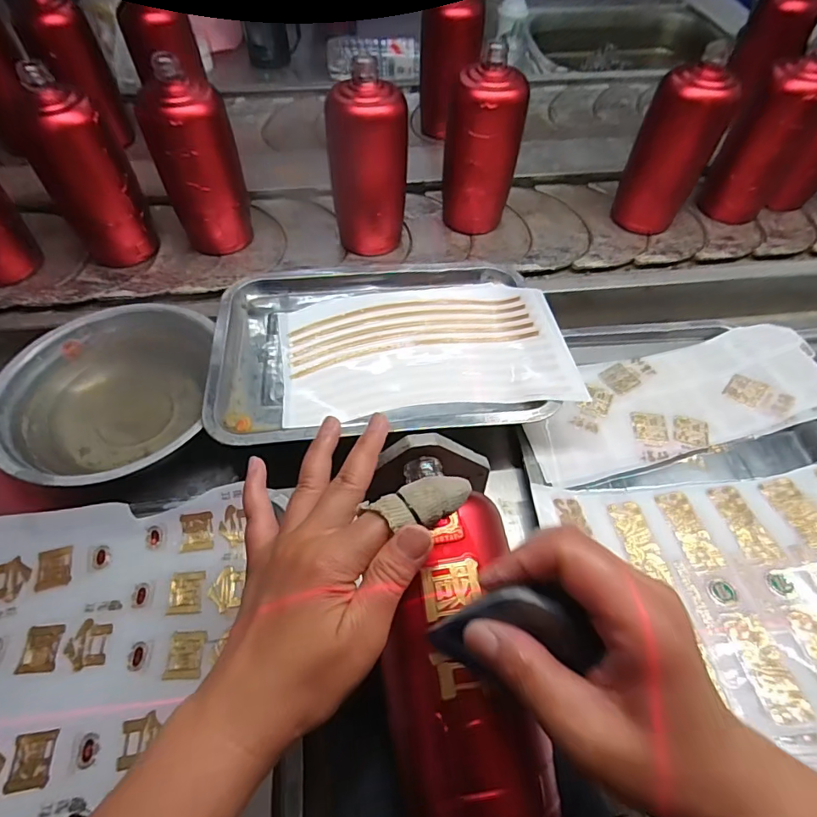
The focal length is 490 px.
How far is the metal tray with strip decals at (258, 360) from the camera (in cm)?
45.7
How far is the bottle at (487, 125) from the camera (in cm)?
55.0
